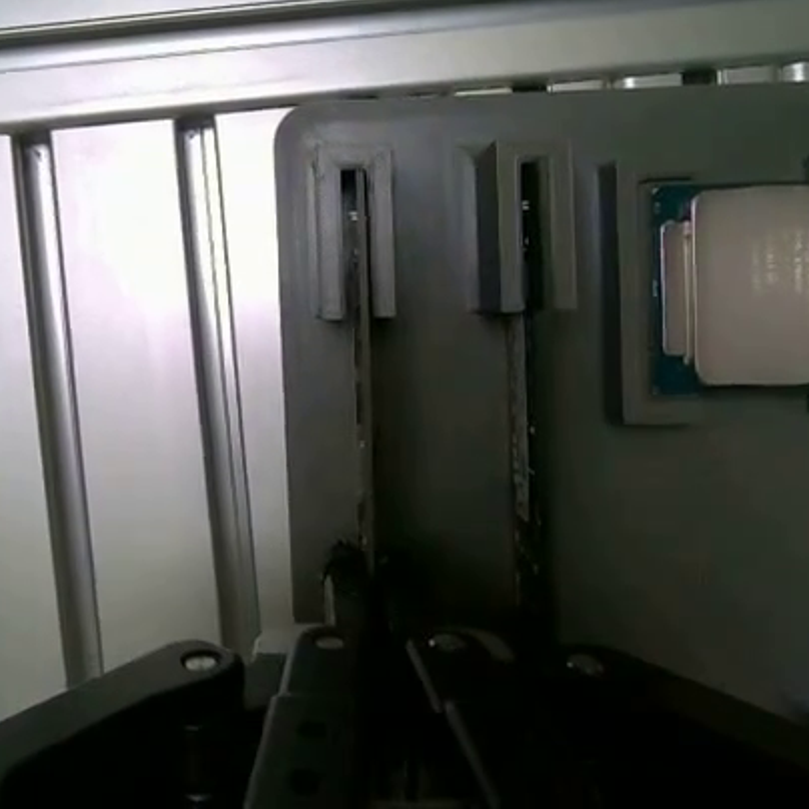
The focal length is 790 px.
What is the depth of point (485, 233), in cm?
17.0
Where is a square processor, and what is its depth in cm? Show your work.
Position in the image: (771, 287)
Edge pixels: (770, 185), (774, 385)
Span in pixels = √((774 − 770)² + (385 − 185)²) = 200 px
True span ≈ 4.2 cm
Depth = focal length × true span / span in pixels = 790 × 4.2 / 200 = 16.6 cm
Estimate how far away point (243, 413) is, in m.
0.19
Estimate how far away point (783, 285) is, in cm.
16.3
